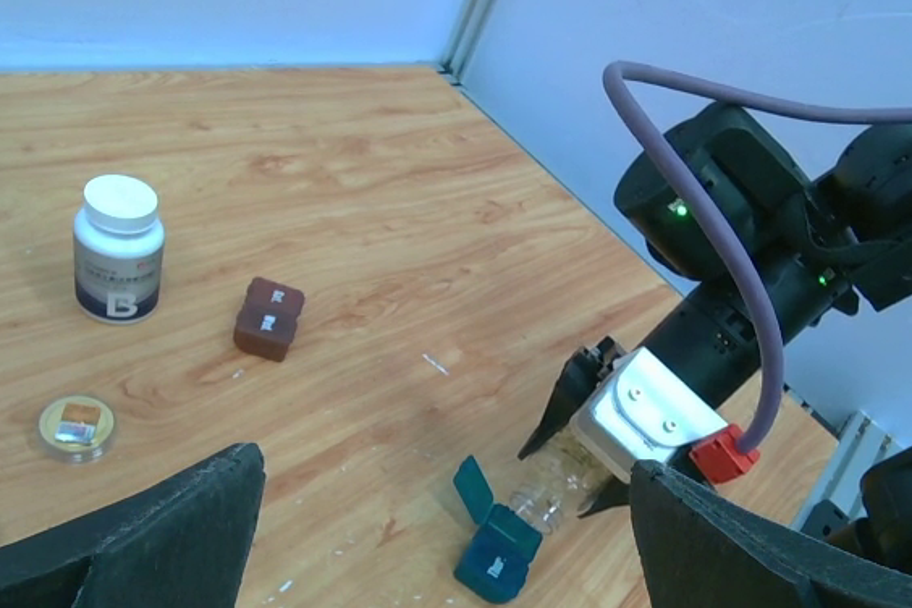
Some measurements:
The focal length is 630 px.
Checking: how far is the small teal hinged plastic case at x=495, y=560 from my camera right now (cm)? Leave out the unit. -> 39.2
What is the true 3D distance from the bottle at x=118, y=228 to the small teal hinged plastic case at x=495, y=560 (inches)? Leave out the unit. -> 11.8
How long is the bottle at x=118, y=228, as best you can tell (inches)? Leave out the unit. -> 3.7
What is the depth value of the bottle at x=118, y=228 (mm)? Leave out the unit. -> 364
